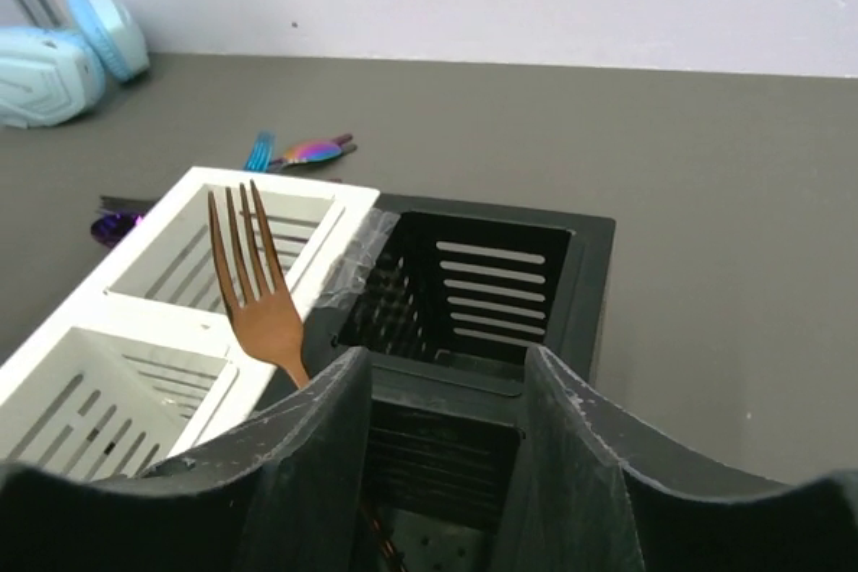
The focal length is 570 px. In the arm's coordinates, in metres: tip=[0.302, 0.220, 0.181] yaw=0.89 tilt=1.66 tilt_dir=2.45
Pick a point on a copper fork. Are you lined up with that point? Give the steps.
Copper fork: pixel (265, 319)
Spot straight below the gripper: (465, 442)
Error right in the image ≈ -0.073 m
Error up in the image ≈ 0.048 m
Image right, in the arm's axes = (cos(yaw), sin(yaw)) = (cos(0.89), sin(0.89)) = (0.629, 0.777)
Image up, in the arm's axes = (-sin(yaw), cos(yaw)) = (-0.777, 0.629)
Move = error right × image right + error up × image up = -0.073 × (0.629, 0.777) + 0.048 × (-0.777, 0.629) = (-0.083, -0.027) m
Target = tip + move = (0.302, 0.220) + (-0.083, -0.027) = (0.219, 0.193) m
Distance to move = √((-0.083)² + (-0.027)²) = 0.087 m
Lined up (within 0.02 m)? 0.087 ≥ 0.02, so no
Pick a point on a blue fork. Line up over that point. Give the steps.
Blue fork: pixel (262, 153)
Spot straight below the gripper: (465, 442)
Error right in the image ≈ -0.180 m
Error up in the image ≈ 0.325 m
Image right, in the arm's axes = (cos(yaw), sin(yaw)) = (cos(0.89), sin(0.89)) = (0.629, 0.777)
Image up, in the arm's axes = (-sin(yaw), cos(yaw)) = (-0.777, 0.629)
Move = error right × image right + error up × image up = -0.180 × (0.629, 0.777) + 0.325 × (-0.777, 0.629) = (-0.366, 0.065) m
Target = tip + move = (0.302, 0.220) + (-0.366, 0.065) = (-0.064, 0.285) m
Distance to move = √((-0.366)² + 0.065²) = 0.372 m
Lined up before the move (within 0.02 m)? 0.372 ≥ 0.02, so no
